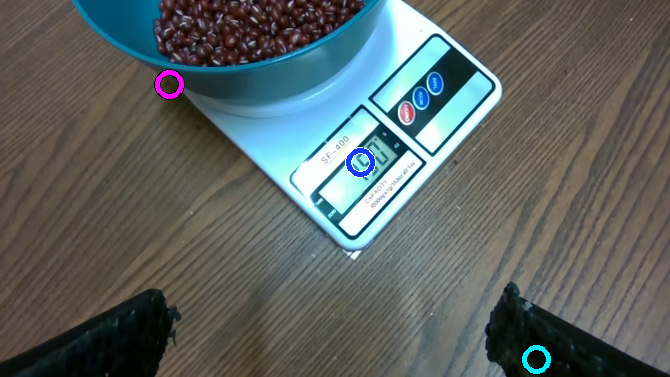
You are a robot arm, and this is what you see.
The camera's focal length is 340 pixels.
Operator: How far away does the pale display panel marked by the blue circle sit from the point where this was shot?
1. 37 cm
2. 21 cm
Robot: 2. 21 cm
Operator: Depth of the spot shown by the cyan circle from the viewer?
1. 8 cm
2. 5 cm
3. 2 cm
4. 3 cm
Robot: 1. 8 cm
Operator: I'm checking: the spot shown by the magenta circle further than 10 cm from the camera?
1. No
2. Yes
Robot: 2. Yes
